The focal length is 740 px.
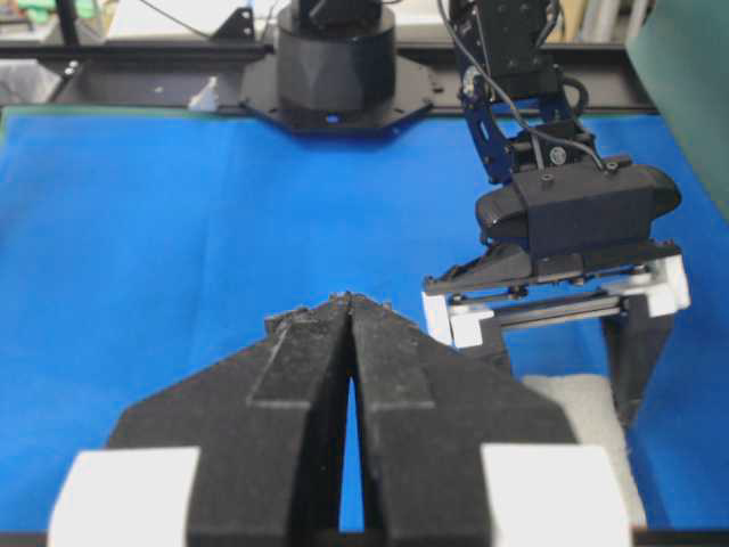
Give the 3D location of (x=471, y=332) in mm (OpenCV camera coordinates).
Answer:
(58, 25, 390)

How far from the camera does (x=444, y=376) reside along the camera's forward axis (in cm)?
9.4

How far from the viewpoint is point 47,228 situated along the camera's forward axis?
622 mm

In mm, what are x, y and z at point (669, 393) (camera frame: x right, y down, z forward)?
(207, 73, 496)

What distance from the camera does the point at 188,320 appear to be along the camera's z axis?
0.539m

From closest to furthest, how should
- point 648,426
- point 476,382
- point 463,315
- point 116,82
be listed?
point 476,382
point 463,315
point 648,426
point 116,82

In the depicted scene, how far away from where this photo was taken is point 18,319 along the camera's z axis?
1.761ft

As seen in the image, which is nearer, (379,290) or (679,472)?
(679,472)

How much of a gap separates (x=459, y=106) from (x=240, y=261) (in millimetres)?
339

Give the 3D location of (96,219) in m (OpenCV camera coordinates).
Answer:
(-0.226, -0.056, 0.634)

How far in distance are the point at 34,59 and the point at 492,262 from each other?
2.394ft

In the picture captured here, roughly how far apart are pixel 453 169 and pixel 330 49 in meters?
0.169

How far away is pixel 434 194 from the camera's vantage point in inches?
26.65

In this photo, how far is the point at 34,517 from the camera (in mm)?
412

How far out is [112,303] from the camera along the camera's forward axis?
1.811ft

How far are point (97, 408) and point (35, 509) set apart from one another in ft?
0.250

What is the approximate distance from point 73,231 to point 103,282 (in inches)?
3.02

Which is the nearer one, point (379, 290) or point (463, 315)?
point (463, 315)

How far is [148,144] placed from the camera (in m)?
0.734

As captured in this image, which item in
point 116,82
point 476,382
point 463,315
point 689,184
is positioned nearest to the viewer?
point 476,382

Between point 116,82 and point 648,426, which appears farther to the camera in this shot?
point 116,82

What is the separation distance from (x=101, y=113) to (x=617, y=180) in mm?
592

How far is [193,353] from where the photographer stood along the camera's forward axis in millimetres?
514
